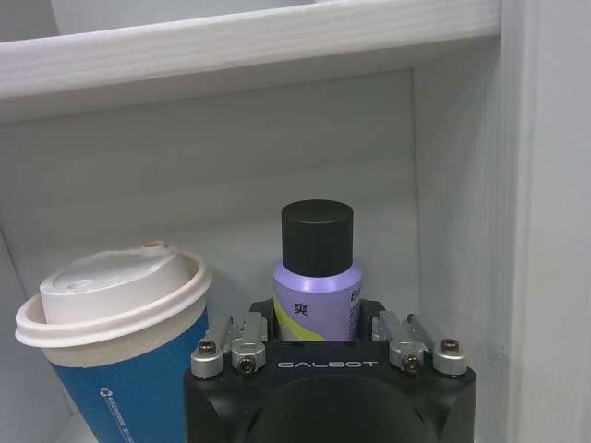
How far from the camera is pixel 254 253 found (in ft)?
0.796

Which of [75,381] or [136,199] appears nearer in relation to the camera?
[75,381]

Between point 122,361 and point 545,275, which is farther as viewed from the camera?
point 122,361

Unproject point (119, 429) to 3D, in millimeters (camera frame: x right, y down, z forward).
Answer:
(-85, 98, 173)

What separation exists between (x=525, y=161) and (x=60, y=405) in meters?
0.307

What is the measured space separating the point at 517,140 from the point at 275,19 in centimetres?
9.5

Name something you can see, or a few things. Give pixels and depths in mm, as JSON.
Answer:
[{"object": "small purple bottle", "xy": [316, 295], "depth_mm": 169}, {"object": "blue paper cup", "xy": [118, 346], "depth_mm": 156}]

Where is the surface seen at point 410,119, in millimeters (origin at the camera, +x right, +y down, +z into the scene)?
(71, -67, 227)

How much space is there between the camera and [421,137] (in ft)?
0.725

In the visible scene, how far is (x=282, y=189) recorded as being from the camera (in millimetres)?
233

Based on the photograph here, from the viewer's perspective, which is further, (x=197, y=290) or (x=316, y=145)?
(x=316, y=145)

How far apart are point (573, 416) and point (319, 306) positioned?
0.118m

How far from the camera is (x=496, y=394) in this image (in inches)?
6.63

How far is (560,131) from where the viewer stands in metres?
0.122

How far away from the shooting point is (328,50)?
5.06 inches

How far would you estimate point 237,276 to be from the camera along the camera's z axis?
0.246 metres

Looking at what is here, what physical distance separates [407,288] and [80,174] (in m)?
0.228

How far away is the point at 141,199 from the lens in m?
0.229
